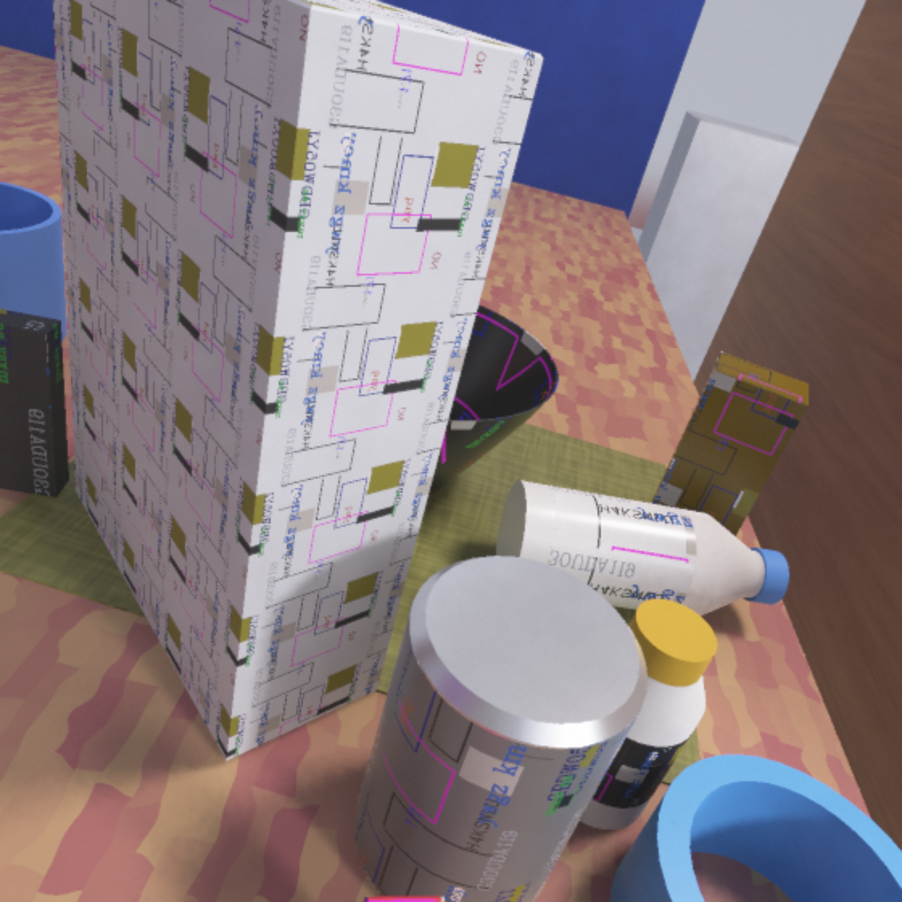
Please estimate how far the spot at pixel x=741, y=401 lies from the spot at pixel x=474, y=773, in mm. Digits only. 275
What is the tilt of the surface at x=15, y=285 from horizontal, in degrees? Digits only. 90
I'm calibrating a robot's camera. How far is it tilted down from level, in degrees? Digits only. 31
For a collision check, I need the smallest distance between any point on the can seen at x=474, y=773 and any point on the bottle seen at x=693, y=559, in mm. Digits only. 87
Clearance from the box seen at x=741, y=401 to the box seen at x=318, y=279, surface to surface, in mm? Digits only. 208
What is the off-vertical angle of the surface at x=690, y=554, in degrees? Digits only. 47
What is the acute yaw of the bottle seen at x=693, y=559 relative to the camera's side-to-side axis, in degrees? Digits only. 2
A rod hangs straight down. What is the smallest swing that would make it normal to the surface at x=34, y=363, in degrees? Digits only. 90
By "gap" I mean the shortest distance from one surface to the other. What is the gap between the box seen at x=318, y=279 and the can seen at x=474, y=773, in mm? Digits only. 30
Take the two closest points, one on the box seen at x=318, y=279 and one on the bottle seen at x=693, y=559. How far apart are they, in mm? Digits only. 85
